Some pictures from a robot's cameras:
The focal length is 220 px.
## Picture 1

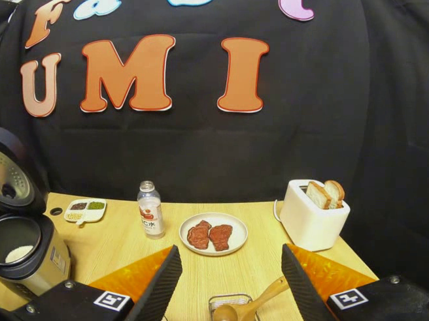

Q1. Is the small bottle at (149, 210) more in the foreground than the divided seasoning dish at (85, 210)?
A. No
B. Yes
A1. B.

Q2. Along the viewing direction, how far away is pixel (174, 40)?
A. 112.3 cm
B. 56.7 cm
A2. B.

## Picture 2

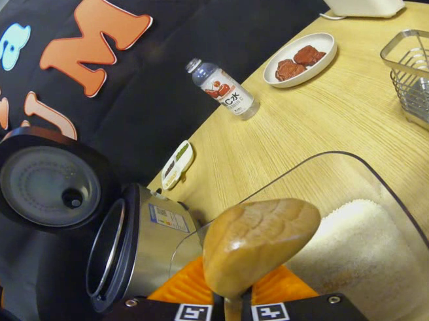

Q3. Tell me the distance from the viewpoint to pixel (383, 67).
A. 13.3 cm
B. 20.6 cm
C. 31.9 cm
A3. B.

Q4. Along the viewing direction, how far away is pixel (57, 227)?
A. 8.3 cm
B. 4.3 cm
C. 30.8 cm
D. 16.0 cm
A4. C.

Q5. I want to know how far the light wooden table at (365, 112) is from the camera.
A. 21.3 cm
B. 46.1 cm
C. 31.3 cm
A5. A.

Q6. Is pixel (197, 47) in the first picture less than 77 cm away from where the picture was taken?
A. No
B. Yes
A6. B.

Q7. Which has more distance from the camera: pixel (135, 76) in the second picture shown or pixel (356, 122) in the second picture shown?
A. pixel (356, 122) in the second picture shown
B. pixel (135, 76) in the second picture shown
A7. B.

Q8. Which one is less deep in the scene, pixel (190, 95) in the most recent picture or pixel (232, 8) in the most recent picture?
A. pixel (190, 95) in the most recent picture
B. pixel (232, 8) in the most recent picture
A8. B.

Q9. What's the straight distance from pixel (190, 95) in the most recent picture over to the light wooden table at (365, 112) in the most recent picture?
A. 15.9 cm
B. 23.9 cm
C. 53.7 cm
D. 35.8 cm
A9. C.

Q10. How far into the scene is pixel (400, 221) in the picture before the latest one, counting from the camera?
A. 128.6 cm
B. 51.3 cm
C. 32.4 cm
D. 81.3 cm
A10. B.

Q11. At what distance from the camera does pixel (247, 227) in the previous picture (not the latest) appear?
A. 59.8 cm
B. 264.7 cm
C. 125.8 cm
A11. A.

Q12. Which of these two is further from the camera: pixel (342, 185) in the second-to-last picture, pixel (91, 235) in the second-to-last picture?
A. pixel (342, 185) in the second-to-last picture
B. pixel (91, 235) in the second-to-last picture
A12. A.

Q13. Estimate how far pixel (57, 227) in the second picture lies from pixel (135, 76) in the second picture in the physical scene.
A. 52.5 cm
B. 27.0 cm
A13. A.

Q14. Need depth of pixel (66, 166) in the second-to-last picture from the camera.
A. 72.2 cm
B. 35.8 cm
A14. A.

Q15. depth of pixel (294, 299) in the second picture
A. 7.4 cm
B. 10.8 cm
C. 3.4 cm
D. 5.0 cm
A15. A.

